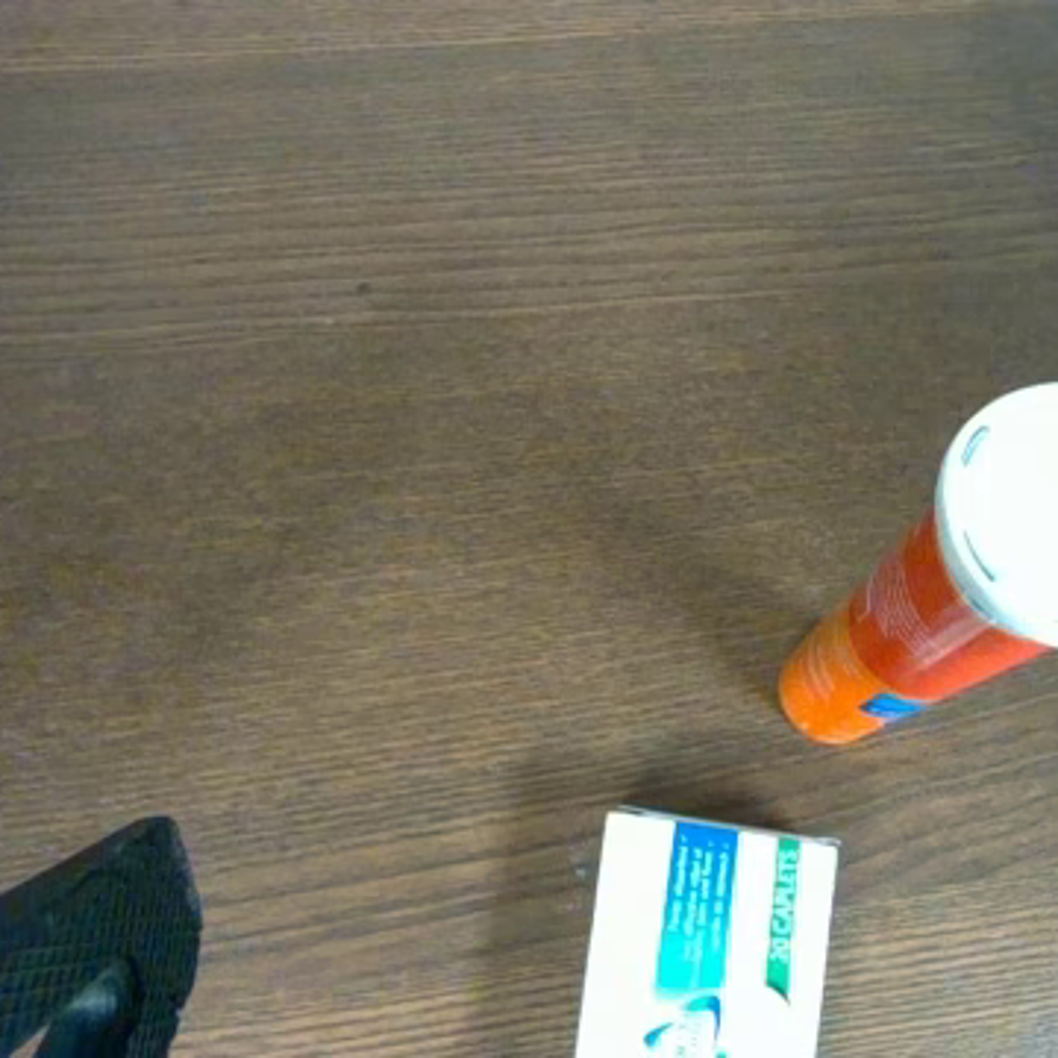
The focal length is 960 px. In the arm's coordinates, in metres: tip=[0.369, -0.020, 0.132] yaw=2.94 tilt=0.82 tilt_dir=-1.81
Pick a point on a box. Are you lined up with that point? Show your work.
Box: pixel (709, 936)
Going straight down, the gripper lands at: (639, 880)
Error right in the picture ≈ 0.016 m
Error up in the picture ≈ -0.011 m
Picture right, in the arm's axes = (cos(yaw), sin(yaw)) = (cos(2.94), sin(2.94)) = (-0.980, 0.200)
Picture up, in the arm's axes = (-sin(yaw), cos(yaw)) = (-0.200, -0.980)
Move = error right * picture right + error up * picture up = 0.016 * (-0.980, 0.200) + (-0.011) * (-0.200, -0.980) = (-0.013, 0.014) m
Target = tip + move = (0.369, -0.020) + (-0.013, 0.014) = (0.356, -0.006) m
Length of the move = sqrt((-0.013)^2 + 0.014^2) = 0.019 m
Lined up (within 0.02 m)? 0.019 < 0.02, so yes
